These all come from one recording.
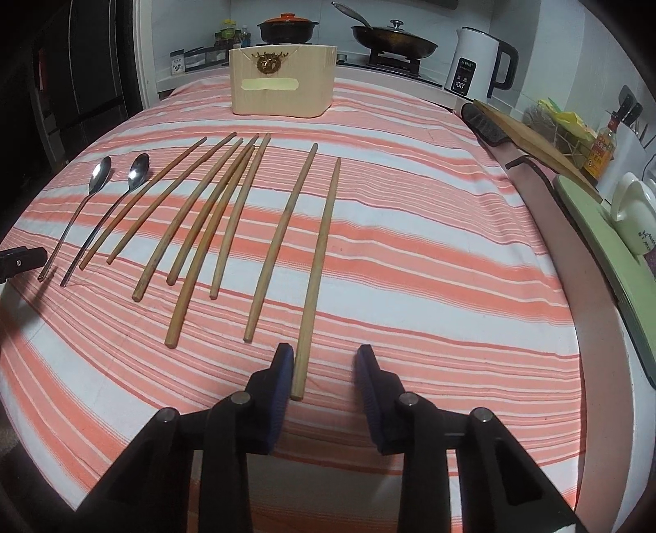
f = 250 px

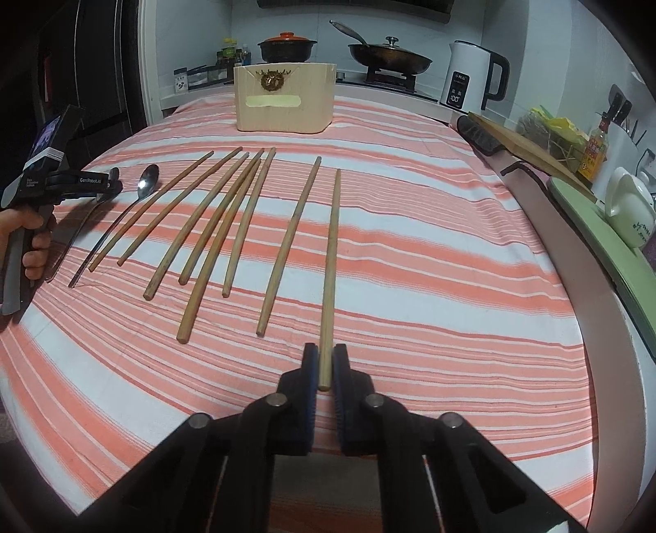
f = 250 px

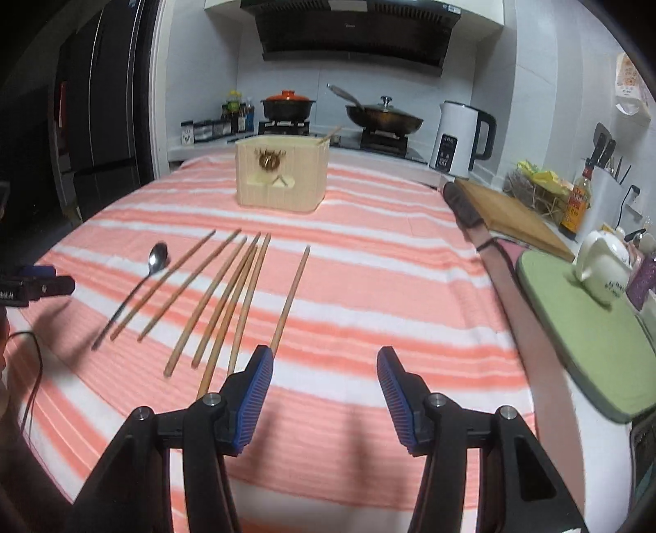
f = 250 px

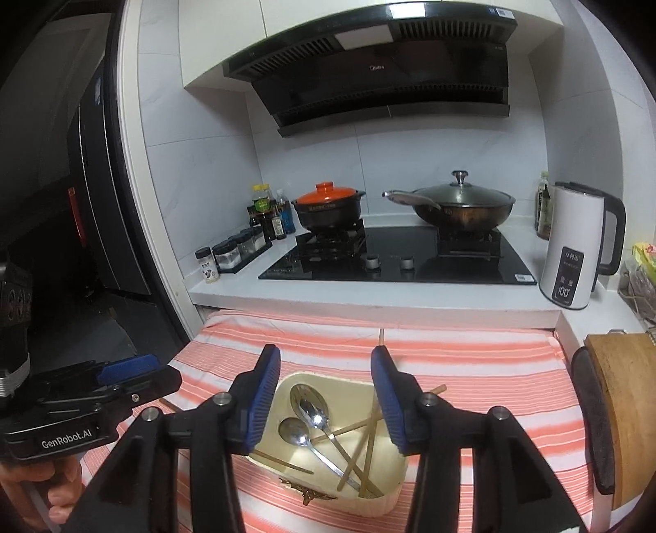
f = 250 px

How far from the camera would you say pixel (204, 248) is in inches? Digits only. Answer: 29.9
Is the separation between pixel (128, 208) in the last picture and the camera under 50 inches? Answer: yes
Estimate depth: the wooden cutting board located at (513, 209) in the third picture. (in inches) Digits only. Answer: 16.4
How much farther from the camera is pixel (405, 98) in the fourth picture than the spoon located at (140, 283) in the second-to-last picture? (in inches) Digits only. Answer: 15.3
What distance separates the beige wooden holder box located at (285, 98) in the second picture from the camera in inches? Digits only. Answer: 12.4
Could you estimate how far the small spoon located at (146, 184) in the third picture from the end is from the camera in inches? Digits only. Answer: 8.7
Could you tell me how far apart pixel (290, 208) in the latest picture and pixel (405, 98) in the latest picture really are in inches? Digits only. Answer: 26.9
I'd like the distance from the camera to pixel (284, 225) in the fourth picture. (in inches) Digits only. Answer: 42.5
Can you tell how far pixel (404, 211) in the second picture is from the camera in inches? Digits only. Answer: 8.6
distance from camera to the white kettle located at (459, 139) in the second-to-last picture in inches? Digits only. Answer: 22.7
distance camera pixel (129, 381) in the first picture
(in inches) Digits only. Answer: 4.1
